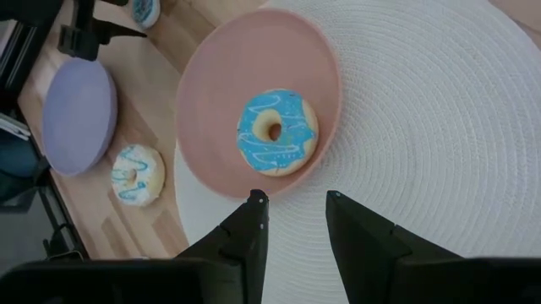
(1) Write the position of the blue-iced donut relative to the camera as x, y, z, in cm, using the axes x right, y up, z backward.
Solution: (0.5, -0.2, -24.9)
